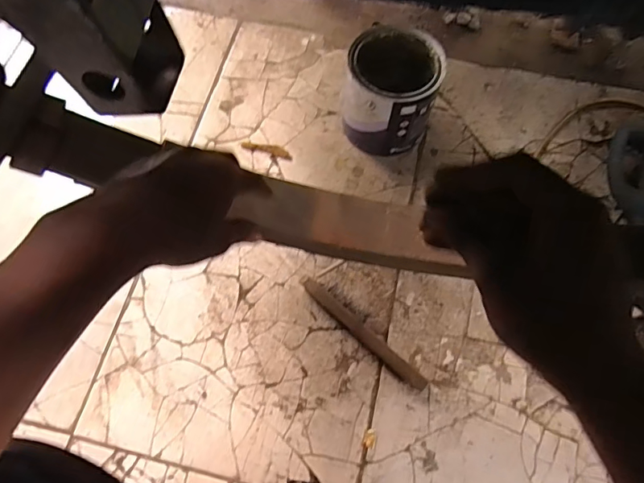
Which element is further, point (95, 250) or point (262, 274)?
point (262, 274)

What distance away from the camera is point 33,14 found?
0.238 metres

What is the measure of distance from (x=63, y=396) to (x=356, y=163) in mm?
576

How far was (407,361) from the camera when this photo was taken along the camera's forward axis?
0.685m

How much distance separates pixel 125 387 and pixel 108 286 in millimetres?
476

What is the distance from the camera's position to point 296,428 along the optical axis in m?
0.651

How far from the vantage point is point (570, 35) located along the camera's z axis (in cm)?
88.5

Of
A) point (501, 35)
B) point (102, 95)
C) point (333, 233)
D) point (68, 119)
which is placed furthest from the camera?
point (501, 35)

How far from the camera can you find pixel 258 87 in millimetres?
869

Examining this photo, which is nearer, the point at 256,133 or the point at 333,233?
the point at 333,233

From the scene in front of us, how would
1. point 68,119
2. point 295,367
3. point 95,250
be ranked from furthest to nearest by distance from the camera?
1. point 295,367
2. point 68,119
3. point 95,250

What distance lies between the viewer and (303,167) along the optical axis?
80.7cm

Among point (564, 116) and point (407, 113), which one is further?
point (564, 116)

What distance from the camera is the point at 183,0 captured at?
37.09 inches

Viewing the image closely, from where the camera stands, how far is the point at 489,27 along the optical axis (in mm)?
917

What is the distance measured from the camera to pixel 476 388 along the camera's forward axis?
67.2 centimetres

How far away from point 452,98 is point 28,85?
2.248 ft

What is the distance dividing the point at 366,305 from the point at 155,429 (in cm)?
34.9

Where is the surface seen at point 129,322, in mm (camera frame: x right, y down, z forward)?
(-292, 123, 704)

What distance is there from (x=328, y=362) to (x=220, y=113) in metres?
0.487

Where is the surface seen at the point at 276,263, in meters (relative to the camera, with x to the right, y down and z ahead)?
(-0.073, 0.035, 0.744)

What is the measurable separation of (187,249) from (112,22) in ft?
0.455

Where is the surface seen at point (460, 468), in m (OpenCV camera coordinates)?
(0.188, 0.307, 0.630)
